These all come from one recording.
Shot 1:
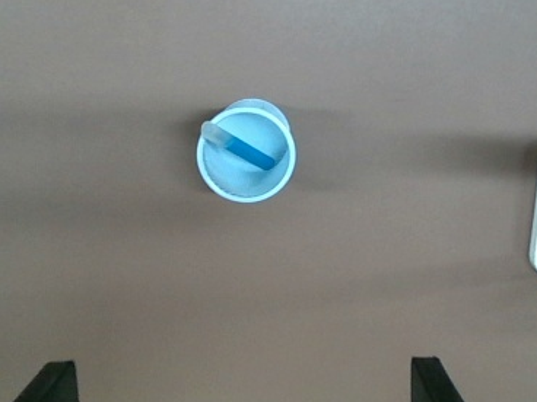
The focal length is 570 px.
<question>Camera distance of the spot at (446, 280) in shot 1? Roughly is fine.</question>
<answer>Approx. 0.66 m.</answer>
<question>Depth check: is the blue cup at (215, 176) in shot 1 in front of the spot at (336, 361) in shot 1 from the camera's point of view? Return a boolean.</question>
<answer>True</answer>
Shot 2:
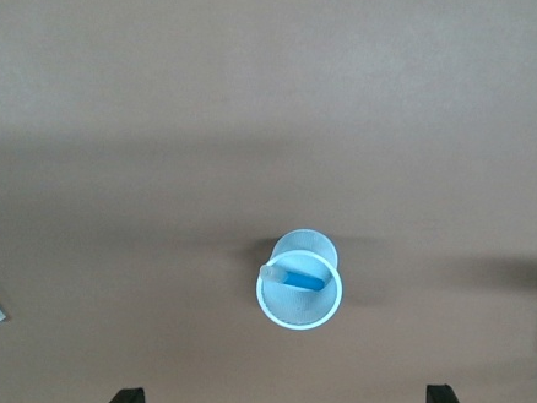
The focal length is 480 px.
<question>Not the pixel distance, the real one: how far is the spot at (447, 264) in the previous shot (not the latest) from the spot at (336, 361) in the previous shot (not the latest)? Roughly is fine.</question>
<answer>Approx. 0.18 m.</answer>
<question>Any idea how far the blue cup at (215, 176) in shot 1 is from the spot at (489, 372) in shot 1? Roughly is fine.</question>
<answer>Approx. 0.42 m.</answer>
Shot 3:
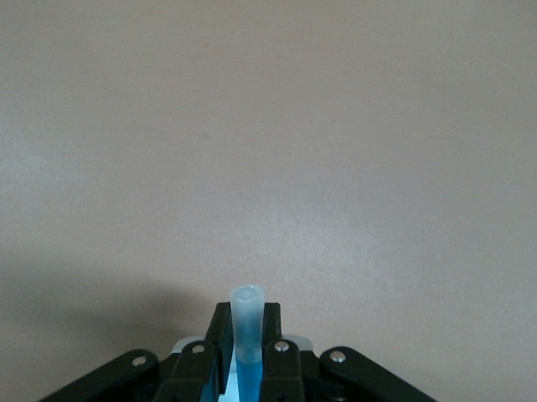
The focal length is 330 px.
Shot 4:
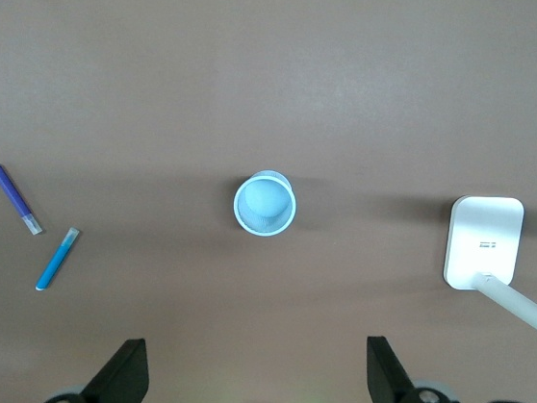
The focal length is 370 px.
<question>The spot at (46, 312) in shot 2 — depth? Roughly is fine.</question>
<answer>Approx. 0.64 m.</answer>
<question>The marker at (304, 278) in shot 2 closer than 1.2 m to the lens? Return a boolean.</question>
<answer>True</answer>
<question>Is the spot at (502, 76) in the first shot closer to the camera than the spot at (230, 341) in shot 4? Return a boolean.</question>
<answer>True</answer>
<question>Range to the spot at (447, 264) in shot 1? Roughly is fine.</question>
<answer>Approx. 0.65 m.</answer>
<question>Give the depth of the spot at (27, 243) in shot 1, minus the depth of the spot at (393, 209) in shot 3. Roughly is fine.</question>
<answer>0.34 m.</answer>
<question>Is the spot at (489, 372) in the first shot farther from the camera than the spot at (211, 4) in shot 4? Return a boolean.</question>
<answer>True</answer>
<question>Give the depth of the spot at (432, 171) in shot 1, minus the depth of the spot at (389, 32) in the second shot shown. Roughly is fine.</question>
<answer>0.10 m.</answer>
